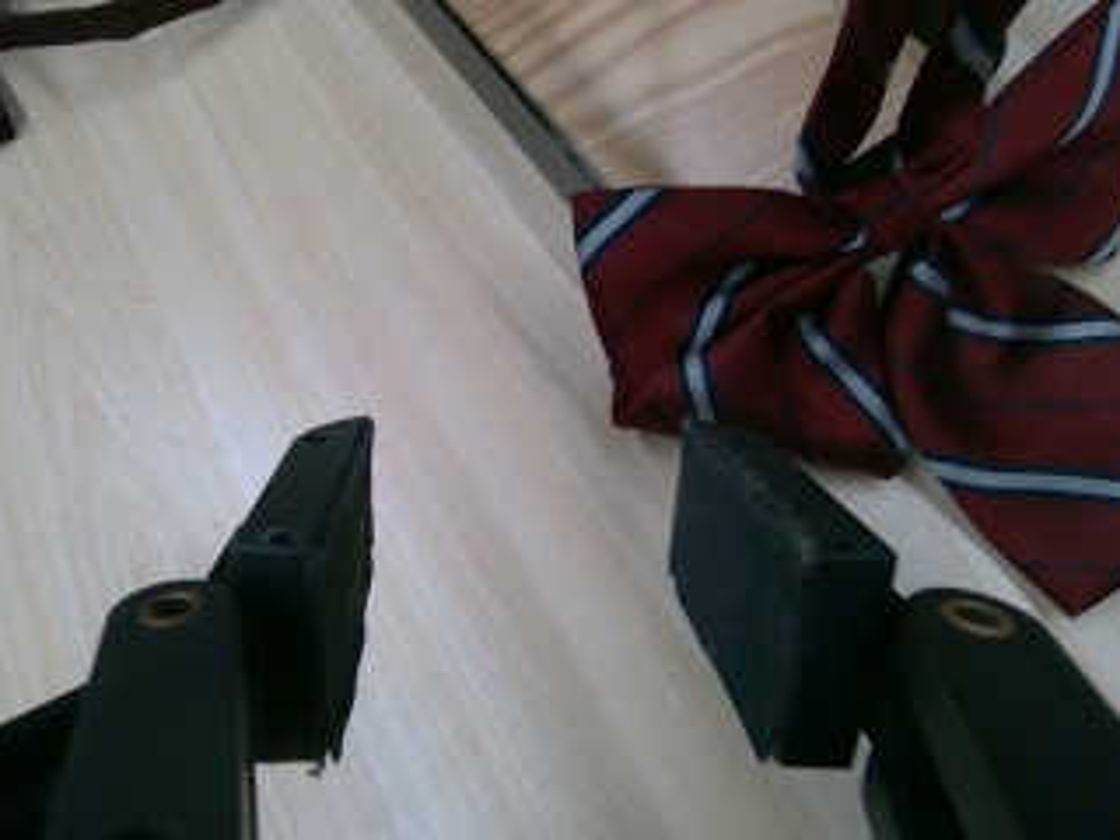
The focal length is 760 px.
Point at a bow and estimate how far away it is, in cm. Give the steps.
Position in the image: (974, 369)
Opposite edges: (611, 358), (1075, 290)
Span in the image = sqrt((1075 - 611)**2 + (358 - 290)**2) = 469 px
True span ~ 11.1 cm
Depth = focal length * true span / span in the image = 760 * 11.1 / 469 = 18.0 cm
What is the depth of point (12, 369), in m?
0.251
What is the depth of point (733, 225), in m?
0.159
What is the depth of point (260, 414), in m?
0.224
